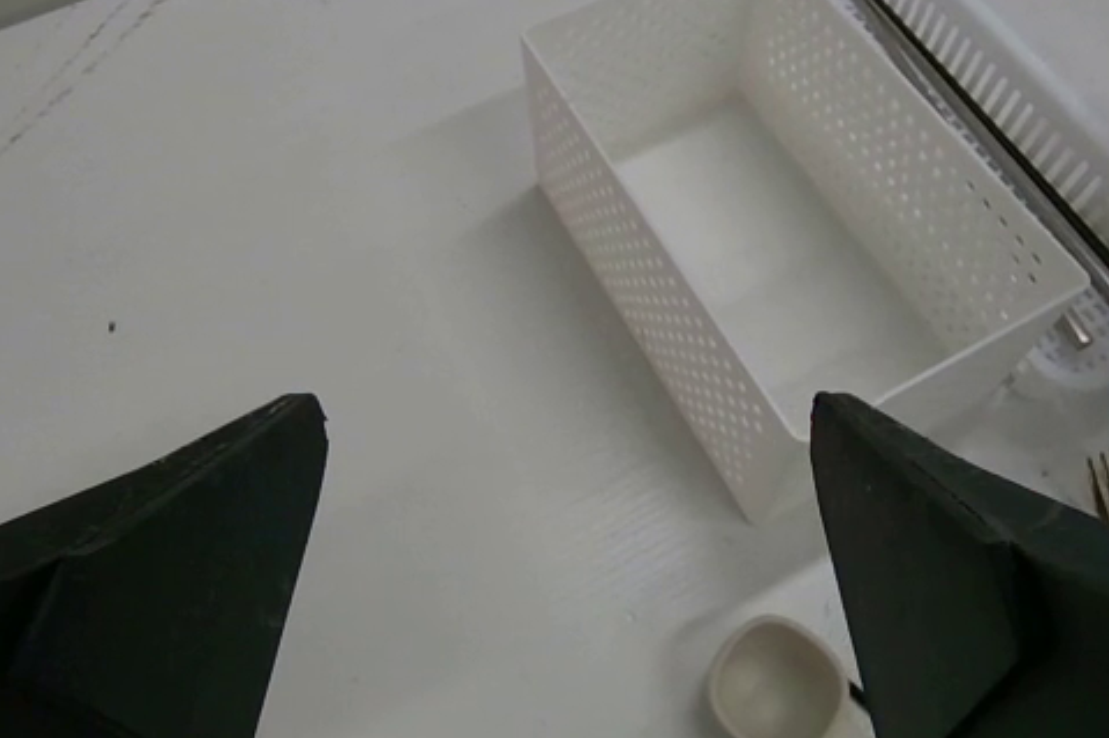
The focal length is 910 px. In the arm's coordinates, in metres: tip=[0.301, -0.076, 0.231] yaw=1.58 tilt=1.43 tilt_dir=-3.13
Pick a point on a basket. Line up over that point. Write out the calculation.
Basket: at (790, 232)
Where the gripper would land: (596, 661)
Gap right in the image ≈ 0.093 m
Gap up in the image ≈ 0.187 m
Image right, in the arm's axes = (cos(yaw), sin(yaw)) = (cos(1.58), sin(1.58)) = (-0.009, 1.000)
Image up, in the arm's axes = (-sin(yaw), cos(yaw)) = (-1.000, -0.009)
Move = gap right × image right + gap up × image up = 0.093 × (-0.009, 1.000) + 0.187 × (-1.000, -0.009) = (-0.188, 0.091) m
New position = tip + move = (0.301, -0.076) + (-0.188, 0.091) = (0.113, 0.015) m
Distance to move = √((-0.188)² + 0.091²) = 0.209 m
Lined up before moving (within 0.02 m)? 0.209 ≥ 0.02, so no
